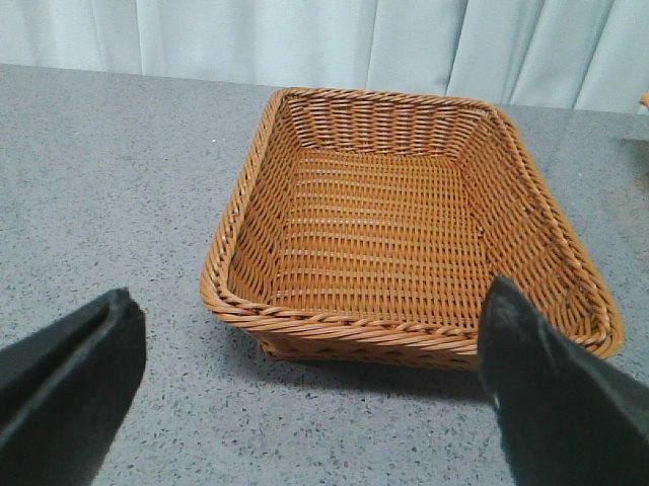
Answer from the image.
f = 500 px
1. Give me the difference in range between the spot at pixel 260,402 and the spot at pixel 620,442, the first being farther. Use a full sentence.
From the camera, the spot at pixel 260,402 is more distant than the spot at pixel 620,442 by 23.1 centimeters.
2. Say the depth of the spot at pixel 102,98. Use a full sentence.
The distance from the camera to the spot at pixel 102,98 is 63.1 centimeters.
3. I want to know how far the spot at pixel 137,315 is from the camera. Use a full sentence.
The camera depth at the spot at pixel 137,315 is 9.3 centimeters.
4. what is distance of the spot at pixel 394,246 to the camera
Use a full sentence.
The z-distance from the camera to the spot at pixel 394,246 is 41.1 centimeters.
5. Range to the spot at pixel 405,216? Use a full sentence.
The camera depth at the spot at pixel 405,216 is 44.6 centimeters.
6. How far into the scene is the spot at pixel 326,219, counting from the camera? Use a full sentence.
In camera coordinates, the spot at pixel 326,219 has a depth of 43.5 centimeters.
